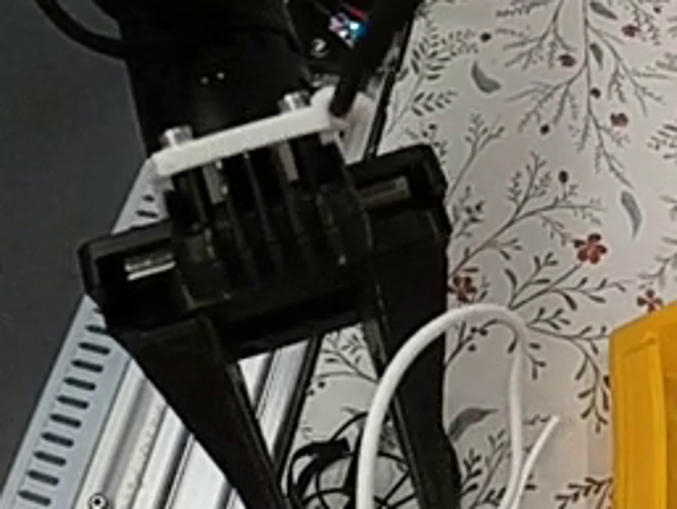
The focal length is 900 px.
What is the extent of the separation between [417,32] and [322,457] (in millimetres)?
297

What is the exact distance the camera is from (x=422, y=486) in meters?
0.241

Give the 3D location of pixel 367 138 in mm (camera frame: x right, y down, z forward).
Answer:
(18, -70, 542)

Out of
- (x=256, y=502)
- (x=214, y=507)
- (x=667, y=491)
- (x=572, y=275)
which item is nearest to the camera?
(x=256, y=502)

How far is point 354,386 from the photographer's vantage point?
45.8 cm

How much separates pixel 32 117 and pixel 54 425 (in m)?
0.216

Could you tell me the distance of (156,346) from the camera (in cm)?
22.7

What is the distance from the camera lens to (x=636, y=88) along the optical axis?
1.808 feet

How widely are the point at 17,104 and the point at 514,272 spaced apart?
13.37 inches

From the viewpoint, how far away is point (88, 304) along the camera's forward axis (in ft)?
1.602

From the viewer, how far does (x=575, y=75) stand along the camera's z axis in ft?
1.839

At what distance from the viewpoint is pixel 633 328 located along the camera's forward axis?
1.383ft

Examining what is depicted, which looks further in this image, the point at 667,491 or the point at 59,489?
the point at 59,489

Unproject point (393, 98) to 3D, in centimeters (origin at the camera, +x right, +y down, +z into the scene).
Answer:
(3.5, -9.7, 55.6)

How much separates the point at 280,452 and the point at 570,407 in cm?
14.7

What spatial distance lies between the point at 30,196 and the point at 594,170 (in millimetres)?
342

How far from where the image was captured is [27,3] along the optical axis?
0.622m

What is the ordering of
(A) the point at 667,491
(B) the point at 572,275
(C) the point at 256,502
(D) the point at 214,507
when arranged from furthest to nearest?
(B) the point at 572,275
(D) the point at 214,507
(A) the point at 667,491
(C) the point at 256,502

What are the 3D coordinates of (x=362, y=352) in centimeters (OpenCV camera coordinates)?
(1.2, 5.1, 46.9)

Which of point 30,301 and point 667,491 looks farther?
point 30,301

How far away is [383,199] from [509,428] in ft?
0.781

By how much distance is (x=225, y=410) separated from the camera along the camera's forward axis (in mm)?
229
